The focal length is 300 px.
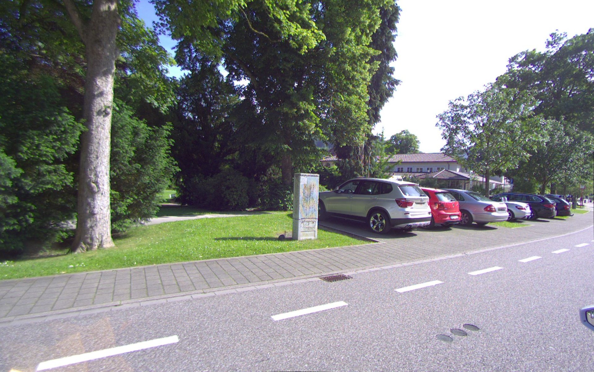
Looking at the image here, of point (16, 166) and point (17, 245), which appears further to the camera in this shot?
point (17, 245)

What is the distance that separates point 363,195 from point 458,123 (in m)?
8.08

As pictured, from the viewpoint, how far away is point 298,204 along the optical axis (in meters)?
7.73

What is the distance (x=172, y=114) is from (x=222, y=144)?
17.3 feet

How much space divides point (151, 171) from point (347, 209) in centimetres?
614

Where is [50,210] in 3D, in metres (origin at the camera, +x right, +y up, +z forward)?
(-5.50, -0.46, 6.75)

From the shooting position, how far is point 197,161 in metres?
26.6

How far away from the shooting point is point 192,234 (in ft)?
26.2

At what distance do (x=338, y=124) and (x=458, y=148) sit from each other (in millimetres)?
6524

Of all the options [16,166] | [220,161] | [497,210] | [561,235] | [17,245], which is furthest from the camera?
[220,161]

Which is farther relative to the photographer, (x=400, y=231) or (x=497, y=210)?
(x=497, y=210)

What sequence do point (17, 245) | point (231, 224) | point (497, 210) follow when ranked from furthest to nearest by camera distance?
1. point (497, 210)
2. point (231, 224)
3. point (17, 245)

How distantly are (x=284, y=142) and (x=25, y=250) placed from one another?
14200 mm

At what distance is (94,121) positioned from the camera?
21.6 ft

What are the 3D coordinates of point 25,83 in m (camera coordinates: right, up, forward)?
(-5.15, 1.89, 5.72)

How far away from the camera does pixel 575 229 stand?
510 inches

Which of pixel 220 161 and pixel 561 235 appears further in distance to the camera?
pixel 220 161

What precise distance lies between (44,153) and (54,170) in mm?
501

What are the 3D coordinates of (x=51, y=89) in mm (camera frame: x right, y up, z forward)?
(-5750, 2205, 7070)

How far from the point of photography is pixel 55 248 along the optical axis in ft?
24.9

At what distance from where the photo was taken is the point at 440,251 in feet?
23.7

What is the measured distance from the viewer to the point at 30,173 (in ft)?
20.2

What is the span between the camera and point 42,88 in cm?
574
